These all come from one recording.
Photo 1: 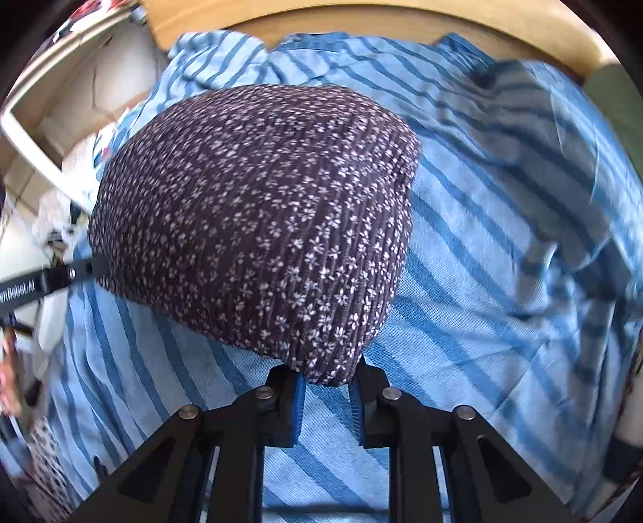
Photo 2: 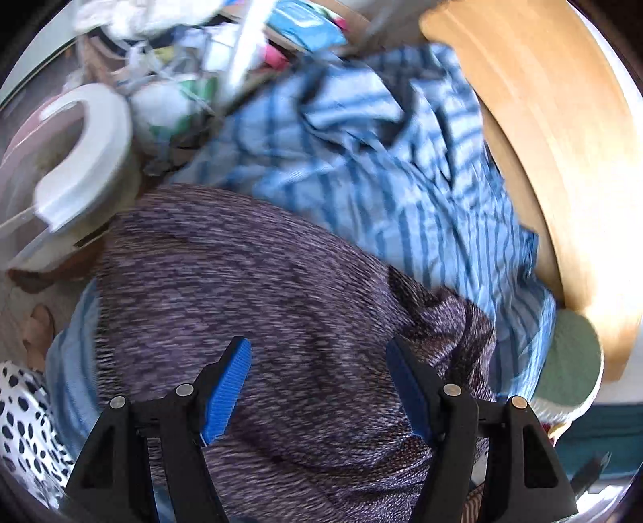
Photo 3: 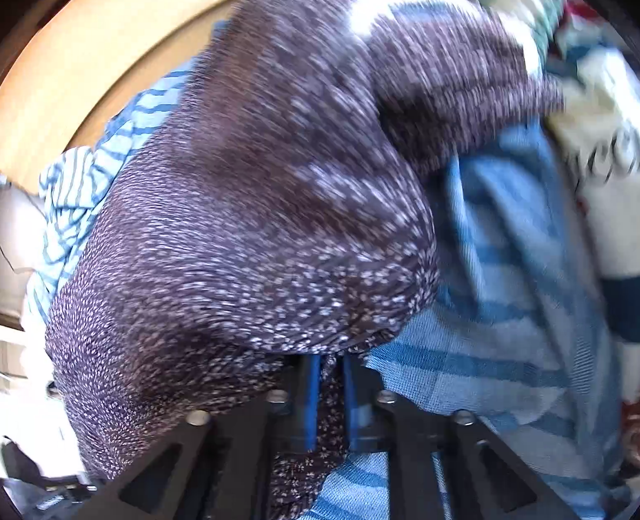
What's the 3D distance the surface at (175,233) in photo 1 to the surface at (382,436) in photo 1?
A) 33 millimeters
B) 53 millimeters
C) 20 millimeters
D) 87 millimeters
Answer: D
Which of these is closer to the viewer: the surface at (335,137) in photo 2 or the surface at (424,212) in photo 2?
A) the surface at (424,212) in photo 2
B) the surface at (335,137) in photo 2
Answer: B
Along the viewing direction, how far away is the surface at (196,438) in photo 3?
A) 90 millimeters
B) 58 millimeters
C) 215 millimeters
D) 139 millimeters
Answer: B
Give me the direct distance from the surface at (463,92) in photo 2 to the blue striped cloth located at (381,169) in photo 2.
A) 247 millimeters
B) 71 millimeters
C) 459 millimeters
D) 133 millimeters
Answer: A
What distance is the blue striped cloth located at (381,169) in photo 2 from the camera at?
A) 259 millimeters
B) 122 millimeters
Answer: A
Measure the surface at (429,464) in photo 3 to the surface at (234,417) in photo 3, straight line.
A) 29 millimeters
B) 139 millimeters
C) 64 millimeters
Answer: C
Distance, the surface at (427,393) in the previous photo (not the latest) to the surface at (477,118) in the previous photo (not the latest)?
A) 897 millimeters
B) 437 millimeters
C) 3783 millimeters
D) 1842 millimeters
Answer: B
